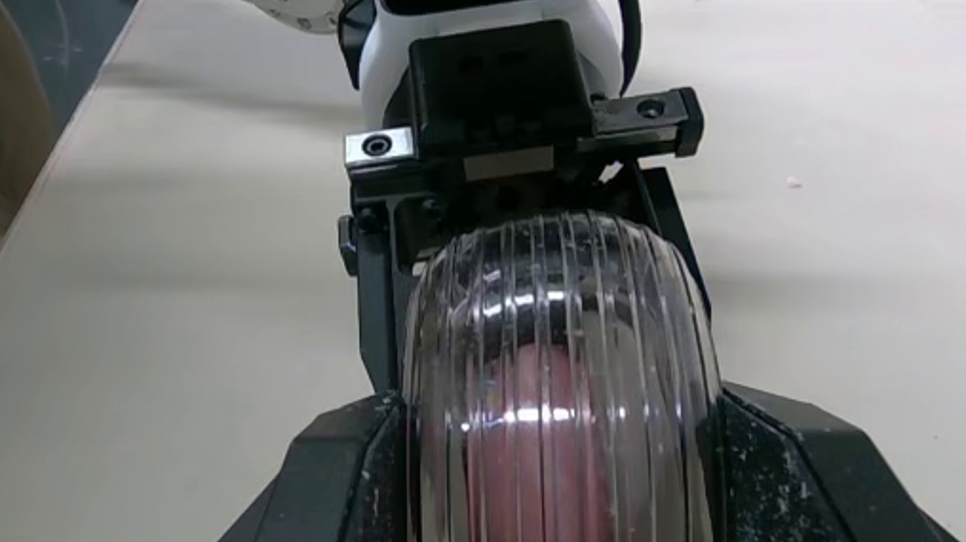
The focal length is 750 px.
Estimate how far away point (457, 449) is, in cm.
9.6
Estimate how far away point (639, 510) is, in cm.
9.0
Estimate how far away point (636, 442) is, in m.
0.09
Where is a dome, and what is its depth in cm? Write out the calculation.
Pixel: (558, 472)
Edges: (407, 471), (718, 448)
Span in pixels = √((718 - 407)² + (471 - 448)²) = 312 px
Real span ≈ 4.1 cm
Depth = focal length × real span / span in pixels = 750 × 4.1 / 312 = 9.9 cm
